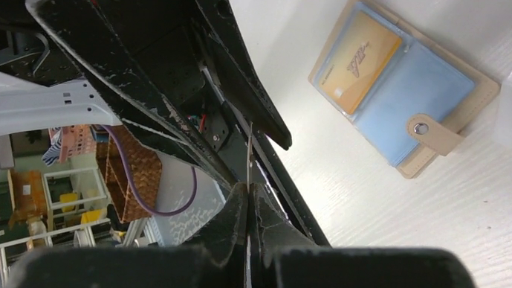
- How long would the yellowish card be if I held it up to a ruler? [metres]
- 0.08 m.
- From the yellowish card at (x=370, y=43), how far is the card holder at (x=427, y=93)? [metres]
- 0.07 m.
